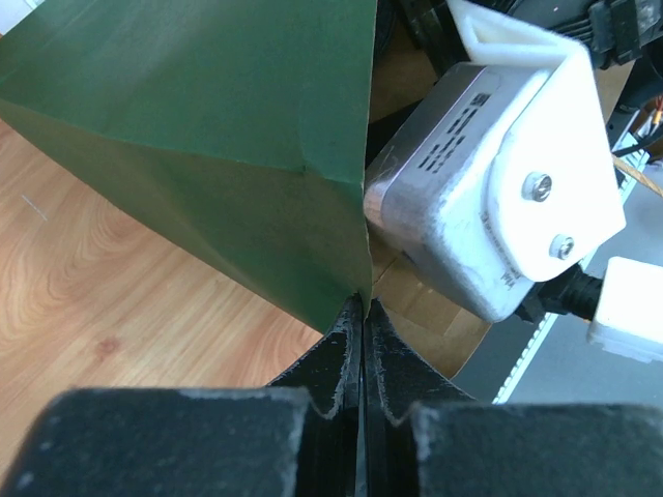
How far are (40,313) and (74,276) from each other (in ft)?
0.097

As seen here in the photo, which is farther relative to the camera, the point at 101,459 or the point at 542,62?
the point at 542,62

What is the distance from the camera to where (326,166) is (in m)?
0.092

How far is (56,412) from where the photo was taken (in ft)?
0.120

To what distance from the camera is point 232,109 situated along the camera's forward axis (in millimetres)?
112

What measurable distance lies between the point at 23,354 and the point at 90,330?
1.57 inches

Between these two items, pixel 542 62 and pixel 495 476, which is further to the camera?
pixel 542 62

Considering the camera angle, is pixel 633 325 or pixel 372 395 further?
pixel 633 325

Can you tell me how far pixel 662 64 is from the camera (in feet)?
1.258

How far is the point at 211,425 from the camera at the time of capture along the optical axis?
0.033 m

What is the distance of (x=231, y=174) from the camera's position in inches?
4.46

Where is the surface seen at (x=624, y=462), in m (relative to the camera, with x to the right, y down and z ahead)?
(0.021, 0.015, 0.030)

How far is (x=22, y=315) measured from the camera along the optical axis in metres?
0.302

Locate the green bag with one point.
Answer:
(200,136)

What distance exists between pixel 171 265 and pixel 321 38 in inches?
10.31

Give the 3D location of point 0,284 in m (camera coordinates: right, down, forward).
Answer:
(-0.211, 0.023, 0.302)

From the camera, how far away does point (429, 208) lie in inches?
3.10

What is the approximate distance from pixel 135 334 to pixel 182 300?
1.49 inches
